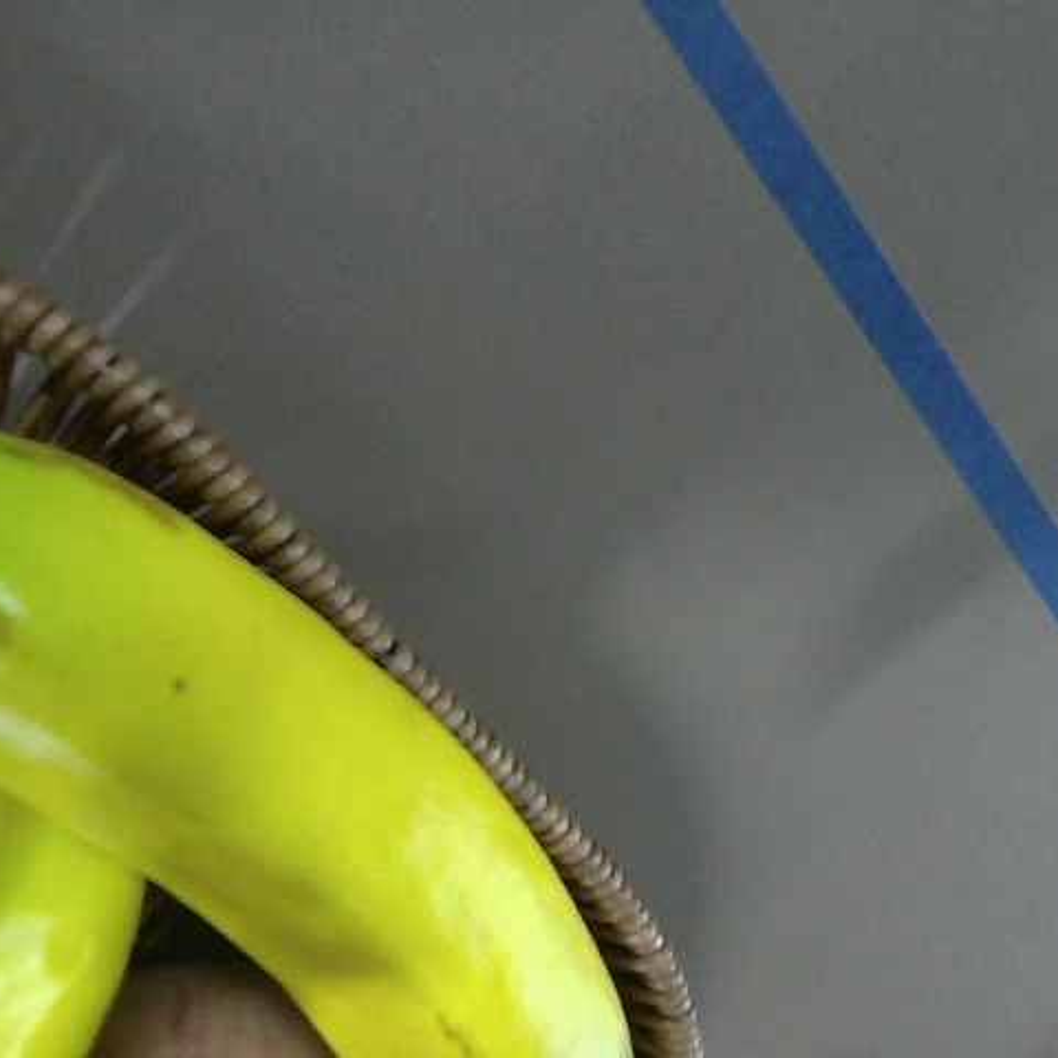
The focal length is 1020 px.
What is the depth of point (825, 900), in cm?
23.6
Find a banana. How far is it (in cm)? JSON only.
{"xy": [73, 638], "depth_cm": 10.2}
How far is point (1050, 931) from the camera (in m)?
0.252
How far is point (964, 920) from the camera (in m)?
0.245
